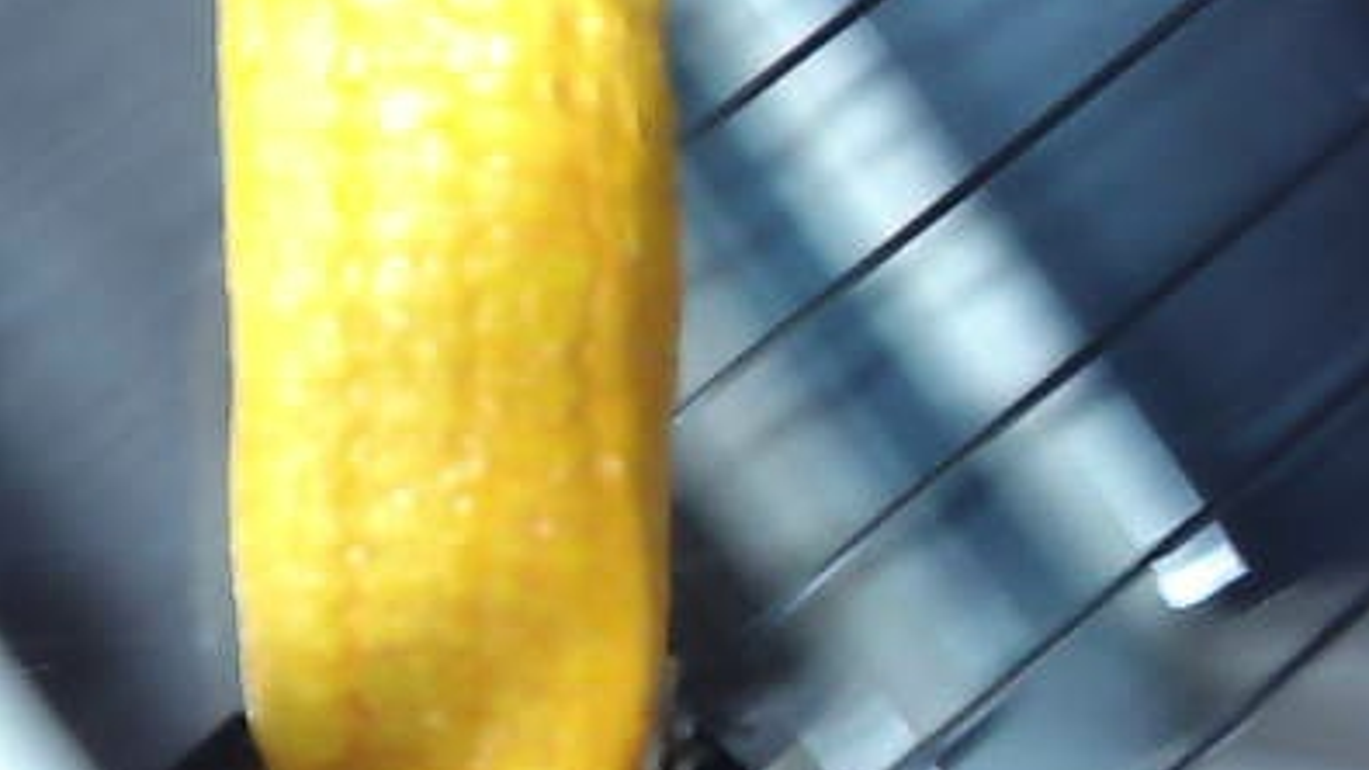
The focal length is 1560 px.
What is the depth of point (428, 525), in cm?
10.7
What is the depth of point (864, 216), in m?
0.252
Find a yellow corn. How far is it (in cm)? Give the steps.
Position in the image: (448, 123)
Opposite edges: (233, 435), (663, 427)
Size in pixels = √((663 - 233)² + (435 - 427)²) = 430 px
Real size ≈ 3.1 cm
Depth = focal length · real size / size in pixels = 1560 · 3.1 / 430 = 11.2 cm
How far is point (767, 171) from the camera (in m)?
0.249
